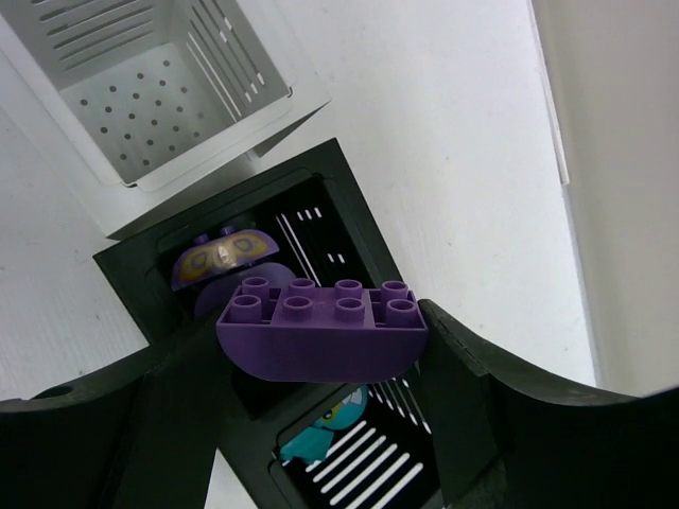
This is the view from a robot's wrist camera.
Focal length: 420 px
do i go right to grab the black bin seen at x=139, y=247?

no

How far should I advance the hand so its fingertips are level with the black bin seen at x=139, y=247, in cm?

roughly 1.8 cm

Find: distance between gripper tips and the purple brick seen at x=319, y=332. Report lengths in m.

roughly 0.025 m

